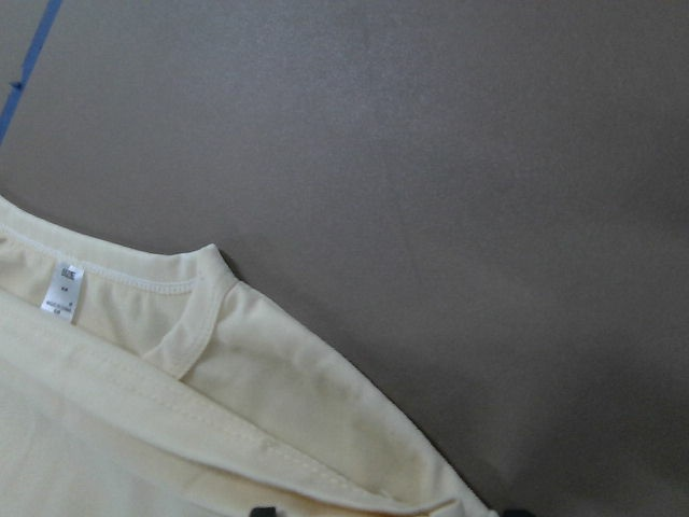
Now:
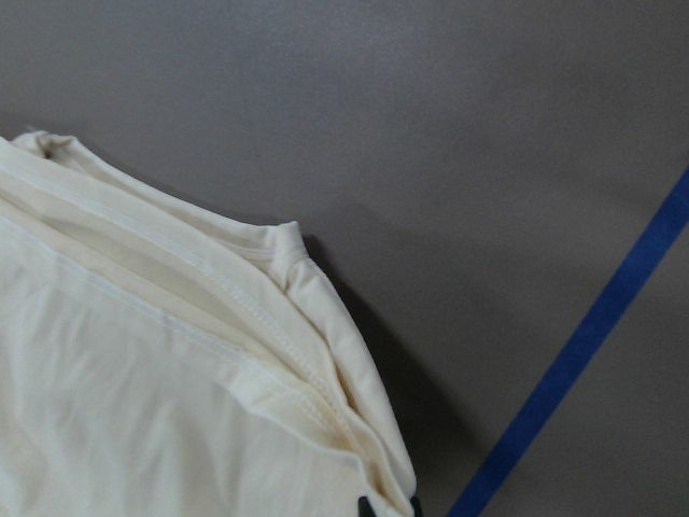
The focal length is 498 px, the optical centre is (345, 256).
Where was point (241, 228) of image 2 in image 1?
moved
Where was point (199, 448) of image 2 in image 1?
out of view
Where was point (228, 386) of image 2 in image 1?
out of view
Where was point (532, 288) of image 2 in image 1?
out of view
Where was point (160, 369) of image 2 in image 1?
out of view
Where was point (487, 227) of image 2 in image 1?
out of view
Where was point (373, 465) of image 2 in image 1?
out of view
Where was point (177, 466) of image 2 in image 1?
out of view
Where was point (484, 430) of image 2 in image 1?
out of view
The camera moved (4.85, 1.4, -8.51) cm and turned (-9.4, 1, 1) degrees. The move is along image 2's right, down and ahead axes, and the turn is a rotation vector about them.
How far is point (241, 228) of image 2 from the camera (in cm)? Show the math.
Same point in image 1: it moved, so can't triangulate
Depth ≈ 23.7 cm
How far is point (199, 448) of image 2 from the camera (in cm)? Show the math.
Same point in image 1: out of view, so can't triangulate
Depth ≈ 22.3 cm
